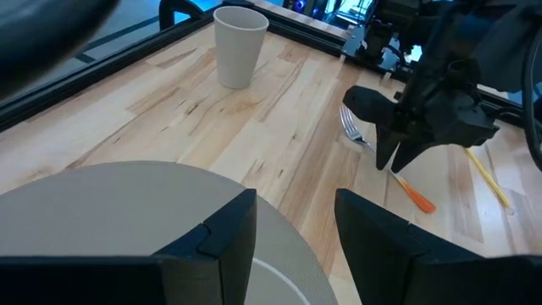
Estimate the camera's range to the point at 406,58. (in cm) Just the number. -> 64.3
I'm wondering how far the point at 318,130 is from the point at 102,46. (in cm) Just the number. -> 215.5
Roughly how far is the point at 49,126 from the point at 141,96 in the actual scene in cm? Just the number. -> 12.0
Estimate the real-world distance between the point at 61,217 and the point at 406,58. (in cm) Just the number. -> 70.6
